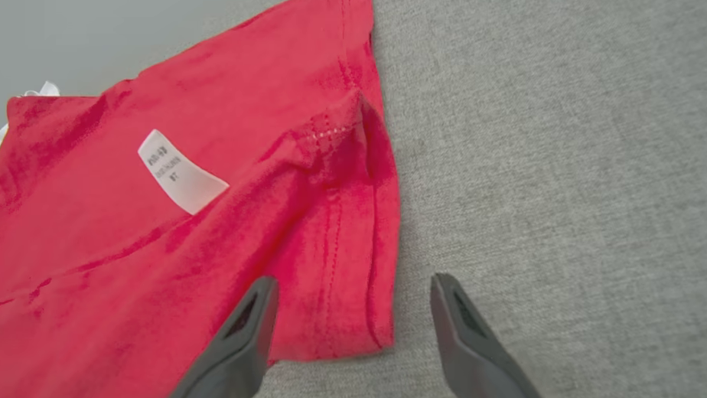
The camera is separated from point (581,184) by 122 millimeters.
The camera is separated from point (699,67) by 128 millimeters.
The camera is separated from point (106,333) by 150 millimeters.
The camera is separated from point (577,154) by 128 millimeters.
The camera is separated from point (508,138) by 141 millimeters.
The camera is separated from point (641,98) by 130 millimeters.
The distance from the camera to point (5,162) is 266 millimeters.
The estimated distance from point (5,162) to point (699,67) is 387 millimeters.
